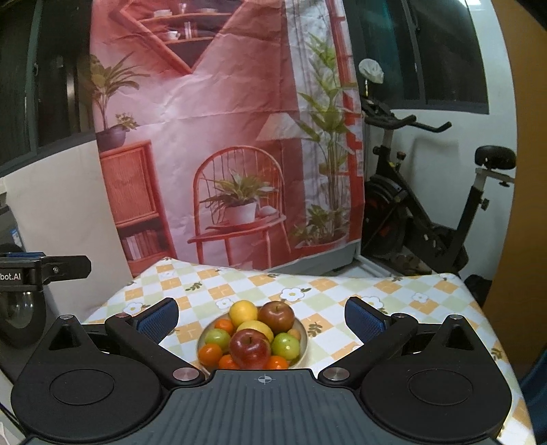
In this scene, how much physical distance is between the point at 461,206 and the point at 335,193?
744mm

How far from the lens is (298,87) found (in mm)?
1001

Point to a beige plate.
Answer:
(305, 337)

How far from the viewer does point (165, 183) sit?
3.024 ft

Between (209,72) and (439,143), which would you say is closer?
(209,72)

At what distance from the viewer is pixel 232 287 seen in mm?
631

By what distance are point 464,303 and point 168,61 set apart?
47.35 inches

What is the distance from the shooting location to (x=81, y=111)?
7.081 feet

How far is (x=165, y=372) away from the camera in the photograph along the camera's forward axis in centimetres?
5.7

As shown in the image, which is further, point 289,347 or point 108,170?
point 108,170

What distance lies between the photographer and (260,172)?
107.2 centimetres

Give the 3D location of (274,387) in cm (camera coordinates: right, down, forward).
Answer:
(0.3, 3.6, 5.4)

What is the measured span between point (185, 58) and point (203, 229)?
2.357 ft

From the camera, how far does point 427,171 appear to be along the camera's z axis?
1253 mm

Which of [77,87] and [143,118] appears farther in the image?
[77,87]

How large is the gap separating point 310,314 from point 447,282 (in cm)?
36.9

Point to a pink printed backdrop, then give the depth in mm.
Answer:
(222, 137), 955 mm

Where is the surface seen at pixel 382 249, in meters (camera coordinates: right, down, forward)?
(0.723, 0.061, 1.407)

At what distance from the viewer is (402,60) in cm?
124.8

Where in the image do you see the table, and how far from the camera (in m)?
(393, 291), 0.525 m
